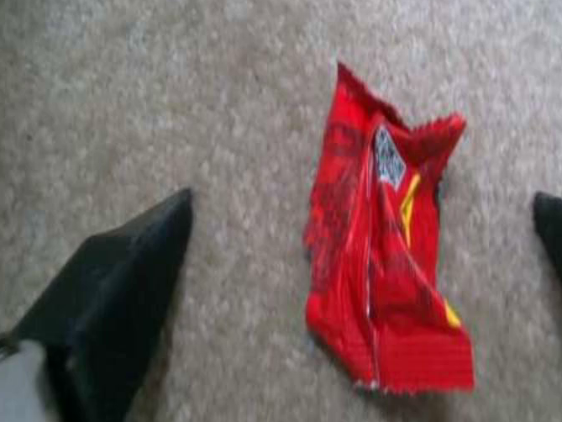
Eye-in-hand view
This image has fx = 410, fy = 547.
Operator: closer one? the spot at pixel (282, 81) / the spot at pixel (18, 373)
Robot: spot at pixel (18, 373)
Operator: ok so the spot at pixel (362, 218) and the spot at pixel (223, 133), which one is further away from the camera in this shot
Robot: spot at pixel (223, 133)
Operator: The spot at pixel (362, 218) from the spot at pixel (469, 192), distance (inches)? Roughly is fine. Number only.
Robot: 2
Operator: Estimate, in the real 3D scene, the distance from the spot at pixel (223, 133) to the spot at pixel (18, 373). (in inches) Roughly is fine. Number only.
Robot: 3
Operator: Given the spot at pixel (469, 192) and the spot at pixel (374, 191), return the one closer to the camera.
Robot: spot at pixel (374, 191)
